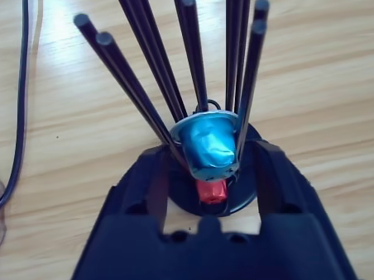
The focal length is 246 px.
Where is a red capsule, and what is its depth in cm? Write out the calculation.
Location: (210, 190)
Endpoints: (197, 192), (227, 192)
Span in pixels = 227 − 197 = 30 px
True span ≈ 2.5 cm
Depth = focal length × true span / span in pixels = 246 × 2.5 / 30 = 20.5 cm
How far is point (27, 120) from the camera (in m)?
0.277
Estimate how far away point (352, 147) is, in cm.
25.0
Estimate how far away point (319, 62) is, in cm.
27.8
